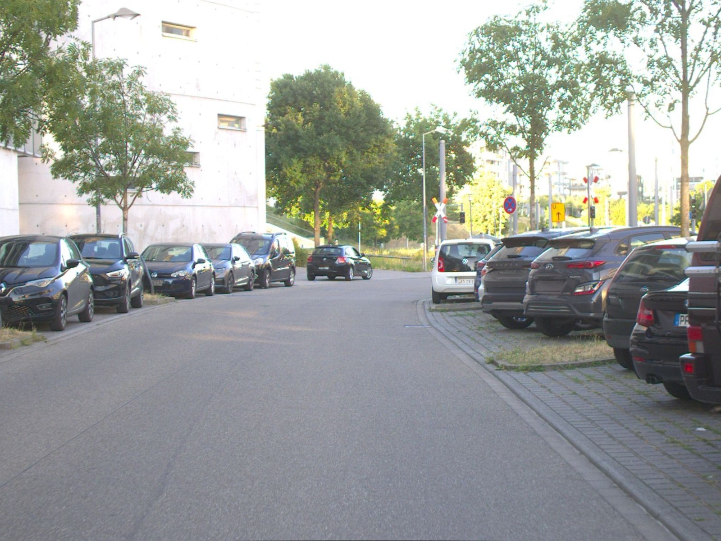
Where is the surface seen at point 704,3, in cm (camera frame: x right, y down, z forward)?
(443, -342, 1989)

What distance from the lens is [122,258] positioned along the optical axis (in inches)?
1245

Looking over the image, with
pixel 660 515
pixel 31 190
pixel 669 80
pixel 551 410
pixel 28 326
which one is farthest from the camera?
pixel 31 190

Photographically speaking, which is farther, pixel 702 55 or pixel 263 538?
pixel 702 55

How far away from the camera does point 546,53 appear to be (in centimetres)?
3397

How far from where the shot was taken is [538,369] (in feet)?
56.2

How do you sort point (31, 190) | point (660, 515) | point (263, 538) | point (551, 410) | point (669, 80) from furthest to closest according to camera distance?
1. point (31, 190)
2. point (669, 80)
3. point (551, 410)
4. point (660, 515)
5. point (263, 538)

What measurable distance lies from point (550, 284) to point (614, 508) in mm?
13143

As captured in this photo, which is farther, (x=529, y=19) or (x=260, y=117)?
(x=260, y=117)

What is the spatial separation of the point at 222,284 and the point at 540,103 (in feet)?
40.3

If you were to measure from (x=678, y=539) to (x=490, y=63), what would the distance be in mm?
26536

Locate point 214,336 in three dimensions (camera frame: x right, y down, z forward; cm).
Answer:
(-224, 100, 2375)

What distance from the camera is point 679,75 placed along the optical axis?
18.8 m

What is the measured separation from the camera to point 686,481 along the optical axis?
9.64 meters

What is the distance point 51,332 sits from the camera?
22.5 meters

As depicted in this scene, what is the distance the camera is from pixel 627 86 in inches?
744

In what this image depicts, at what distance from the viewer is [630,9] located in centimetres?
1941

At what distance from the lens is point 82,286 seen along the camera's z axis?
25.4m

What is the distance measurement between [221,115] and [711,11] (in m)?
40.6

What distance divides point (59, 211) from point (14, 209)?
7.53 metres

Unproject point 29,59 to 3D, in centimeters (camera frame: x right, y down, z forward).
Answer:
(-494, -313, 2308)

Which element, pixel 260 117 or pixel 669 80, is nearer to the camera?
pixel 669 80

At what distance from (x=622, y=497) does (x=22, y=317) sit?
16861mm
